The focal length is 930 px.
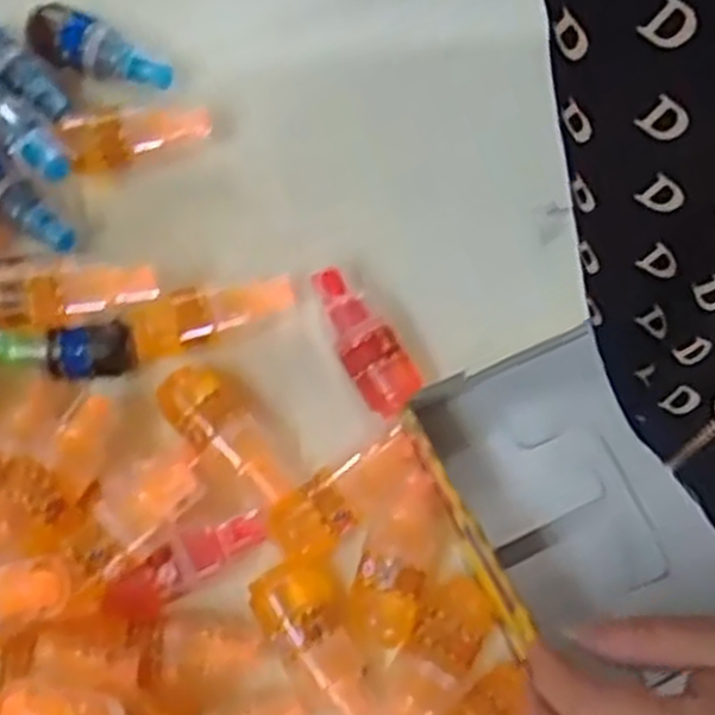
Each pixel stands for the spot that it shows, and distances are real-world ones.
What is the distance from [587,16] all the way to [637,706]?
0.742 ft

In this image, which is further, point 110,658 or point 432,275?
point 432,275

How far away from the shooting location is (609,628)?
13.59 inches

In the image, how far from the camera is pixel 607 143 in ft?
0.84

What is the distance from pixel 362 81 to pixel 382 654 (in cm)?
30.0

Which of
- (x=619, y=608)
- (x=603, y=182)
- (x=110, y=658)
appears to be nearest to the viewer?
(x=603, y=182)

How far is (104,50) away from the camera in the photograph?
1.548 feet

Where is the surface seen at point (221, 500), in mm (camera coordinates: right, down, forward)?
(-64, 67, 430)

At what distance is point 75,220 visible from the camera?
0.45 m

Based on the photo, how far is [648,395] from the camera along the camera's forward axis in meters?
0.32

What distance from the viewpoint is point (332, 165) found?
493 millimetres

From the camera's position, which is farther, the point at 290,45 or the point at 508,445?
the point at 290,45

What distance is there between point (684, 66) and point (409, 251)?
10.13 inches

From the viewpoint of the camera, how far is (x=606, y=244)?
0.29 metres

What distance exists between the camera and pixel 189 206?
1.563ft

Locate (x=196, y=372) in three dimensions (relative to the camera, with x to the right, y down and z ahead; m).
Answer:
(-0.076, 0.007, 0.433)

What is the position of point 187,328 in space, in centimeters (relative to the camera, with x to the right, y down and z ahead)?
(-8.1, -1.3, 43.6)

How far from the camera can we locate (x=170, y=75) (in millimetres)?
479

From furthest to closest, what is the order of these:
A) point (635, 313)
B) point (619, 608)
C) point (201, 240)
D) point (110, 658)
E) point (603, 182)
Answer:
point (201, 240) → point (619, 608) → point (110, 658) → point (635, 313) → point (603, 182)

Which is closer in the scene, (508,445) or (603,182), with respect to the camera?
(603,182)

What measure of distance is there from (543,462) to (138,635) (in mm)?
202

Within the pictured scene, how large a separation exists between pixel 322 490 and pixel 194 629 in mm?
83

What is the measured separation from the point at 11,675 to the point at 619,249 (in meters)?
0.28
